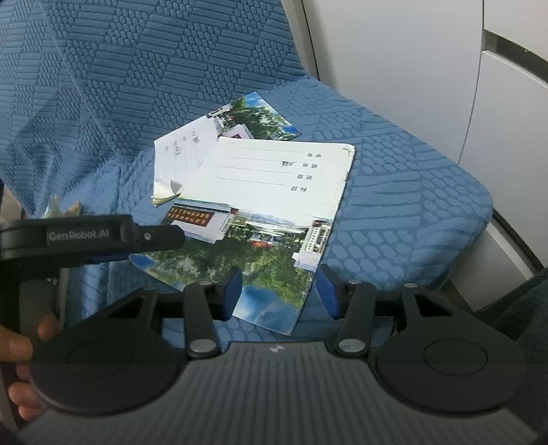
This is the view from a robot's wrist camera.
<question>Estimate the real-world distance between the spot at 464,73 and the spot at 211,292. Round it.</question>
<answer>As the crow flies, the spot at 464,73 to the spot at 211,292 is 12 in.</answer>
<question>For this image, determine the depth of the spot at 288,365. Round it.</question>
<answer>In this image, the depth of the spot at 288,365 is roughly 2 in.</answer>
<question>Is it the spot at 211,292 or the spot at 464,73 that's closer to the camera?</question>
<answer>Measured from the camera, the closer of the spot at 211,292 and the spot at 464,73 is the spot at 211,292.</answer>
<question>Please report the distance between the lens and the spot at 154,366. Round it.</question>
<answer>Relative to the camera, the spot at 154,366 sits at a depth of 2 in.</answer>
